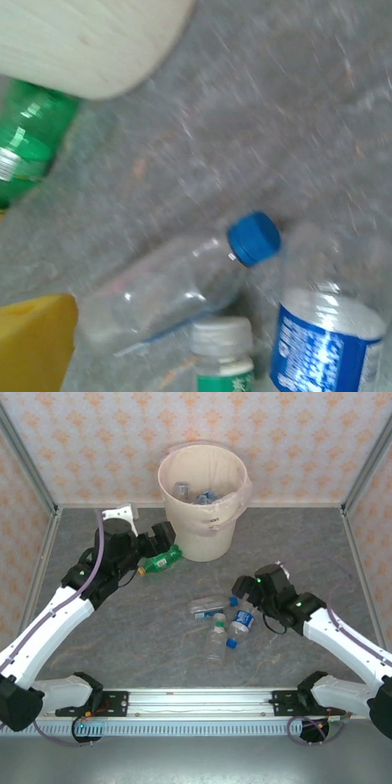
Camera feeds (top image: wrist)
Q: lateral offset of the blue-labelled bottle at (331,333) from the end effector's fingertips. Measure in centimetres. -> Right: 4.2 cm
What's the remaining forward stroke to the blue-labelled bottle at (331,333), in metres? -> 0.041 m
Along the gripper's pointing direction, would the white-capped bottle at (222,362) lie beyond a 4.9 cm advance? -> Yes
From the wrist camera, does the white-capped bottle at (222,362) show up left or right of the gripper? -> Left
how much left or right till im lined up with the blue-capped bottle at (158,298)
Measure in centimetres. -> Left: 5.4 cm
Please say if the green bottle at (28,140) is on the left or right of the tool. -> Left
